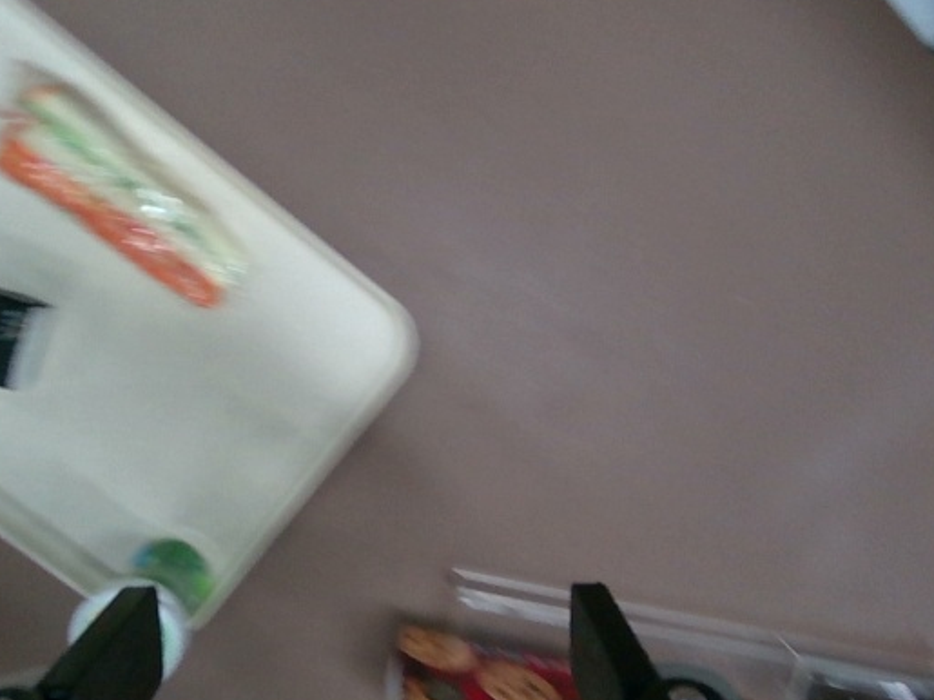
In this image, the tray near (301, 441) sits on the gripper's left.
The camera is separated from the tray by 17.5 in.
